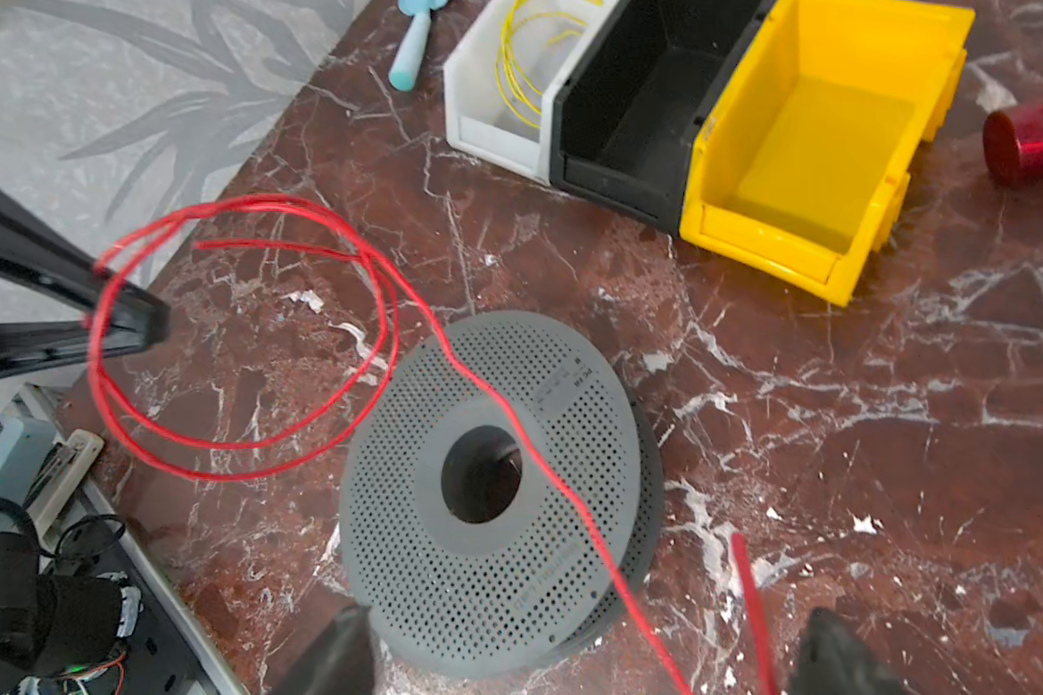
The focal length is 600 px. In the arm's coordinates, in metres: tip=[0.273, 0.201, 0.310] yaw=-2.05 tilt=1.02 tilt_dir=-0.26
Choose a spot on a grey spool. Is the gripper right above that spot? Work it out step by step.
Grey spool: pixel (477, 572)
Going straight down, the gripper lands at: (750, 643)
Error right in the picture ≈ -0.139 m
Error up in the picture ≈ 0.035 m
Picture right, in the arm's axes = (cos(yaw), sin(yaw)) = (cos(-2.05), sin(-2.05)) = (-0.461, -0.887)
Picture up, in the arm's axes = (-sin(yaw), cos(yaw)) = (0.887, -0.461)
Move = error right × picture right + error up × picture up = -0.139 × (-0.461, -0.887) + 0.035 × (0.887, -0.461) = (0.095, 0.107) m
Goal = tip + move = (0.273, 0.201) + (0.095, 0.107) = (0.368, 0.308) m
Distance to move = √(0.095² + 0.107²) = 0.143 m
Lined up (within 0.02 m)? 0.143 ≥ 0.02, so no
